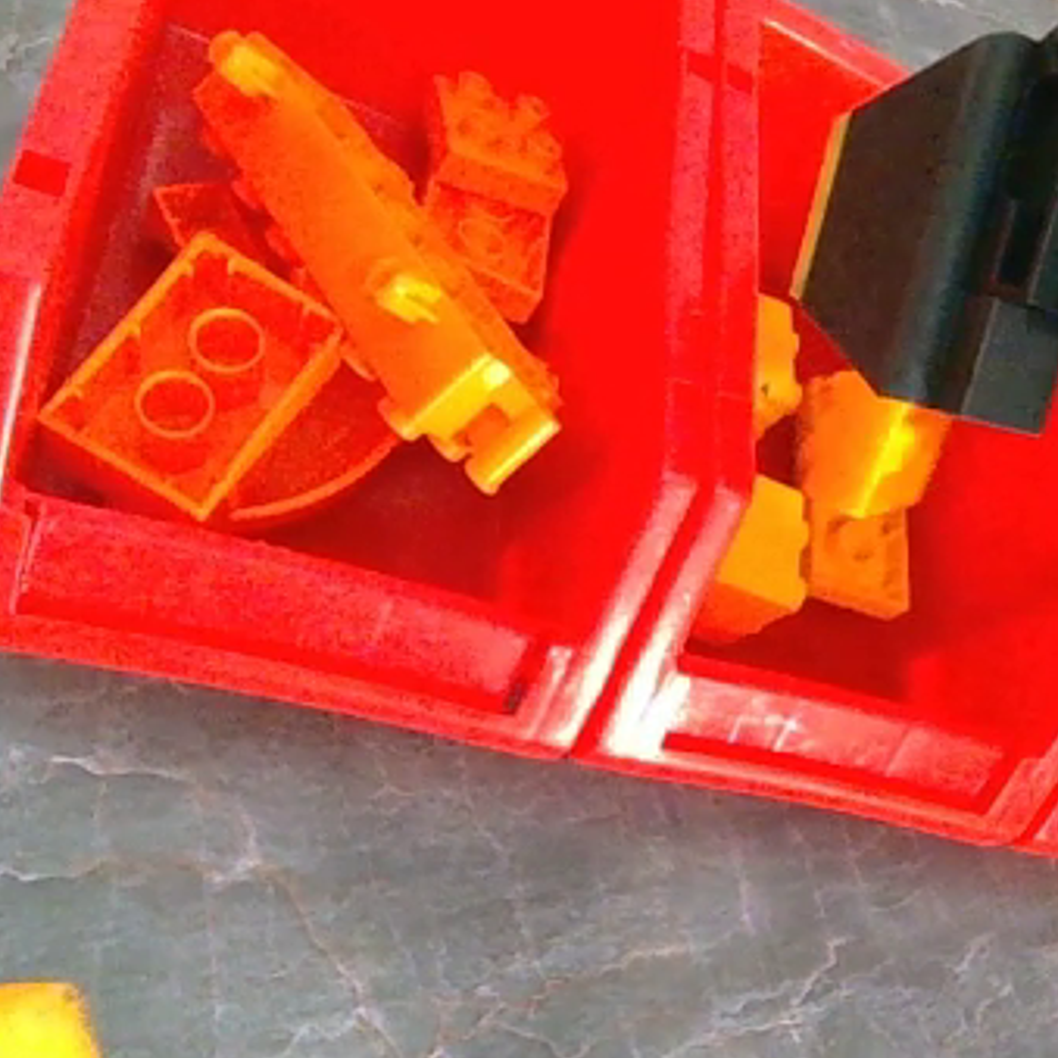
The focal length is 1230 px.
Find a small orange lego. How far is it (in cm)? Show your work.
Pixel: (223, 357)
Endpoints: (110, 494), (275, 278)
Size in the image = √((275 − 110)² + (494 − 278)²) = 272 px
True size ≈ 5.0 cm
Depth = focal length × true size ÷ size in the image = 1230 × 5.0 ÷ 272 = 22.6 cm
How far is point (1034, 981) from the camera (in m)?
0.327
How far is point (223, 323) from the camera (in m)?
0.224
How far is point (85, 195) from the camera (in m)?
0.193
